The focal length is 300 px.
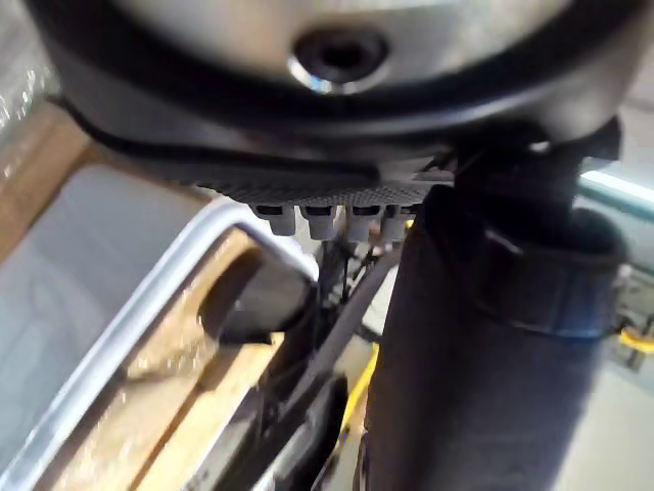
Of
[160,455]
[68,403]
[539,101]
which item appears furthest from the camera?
[160,455]

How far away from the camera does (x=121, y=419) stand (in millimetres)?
399

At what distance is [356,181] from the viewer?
6.3 centimetres

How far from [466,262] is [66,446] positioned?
0.514 metres

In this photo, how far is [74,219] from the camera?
1.532ft

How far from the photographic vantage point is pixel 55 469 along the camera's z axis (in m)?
0.355

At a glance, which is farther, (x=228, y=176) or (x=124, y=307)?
(x=124, y=307)

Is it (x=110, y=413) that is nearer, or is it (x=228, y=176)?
(x=228, y=176)

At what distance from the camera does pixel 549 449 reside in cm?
4.9

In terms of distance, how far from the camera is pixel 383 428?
0.065 metres

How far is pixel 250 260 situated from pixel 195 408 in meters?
0.288

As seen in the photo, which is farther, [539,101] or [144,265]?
[144,265]

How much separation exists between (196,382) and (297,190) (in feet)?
1.662

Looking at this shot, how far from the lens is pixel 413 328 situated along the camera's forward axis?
5.7cm

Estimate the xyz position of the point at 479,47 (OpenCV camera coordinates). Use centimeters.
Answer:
(1.9, -2.9, 4.1)

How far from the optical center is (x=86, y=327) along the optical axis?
39.1 cm

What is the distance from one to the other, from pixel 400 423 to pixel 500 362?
0.025 metres

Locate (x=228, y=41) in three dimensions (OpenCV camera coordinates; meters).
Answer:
(-0.015, -0.030, 0.041)

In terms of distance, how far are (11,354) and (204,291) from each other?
32.4 centimetres

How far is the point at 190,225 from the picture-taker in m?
0.370

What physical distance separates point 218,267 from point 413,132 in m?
0.399

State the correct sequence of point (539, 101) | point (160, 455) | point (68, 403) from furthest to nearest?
1. point (160, 455)
2. point (68, 403)
3. point (539, 101)

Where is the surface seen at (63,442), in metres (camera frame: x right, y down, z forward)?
(-0.326, 0.212, 0.354)
